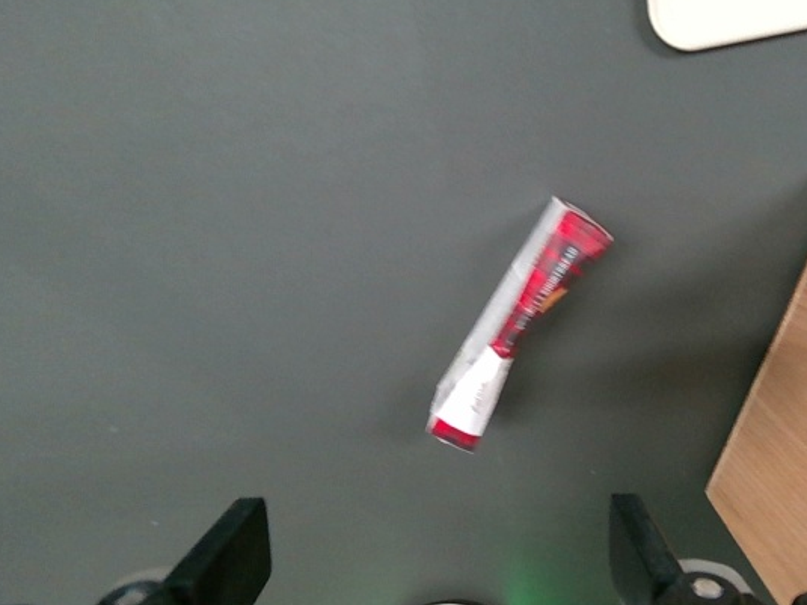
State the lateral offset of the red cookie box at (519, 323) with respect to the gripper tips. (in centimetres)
Roughly 4.5 centimetres to the right for the red cookie box at (519, 323).
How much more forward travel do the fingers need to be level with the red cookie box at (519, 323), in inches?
It's 10.9 inches.
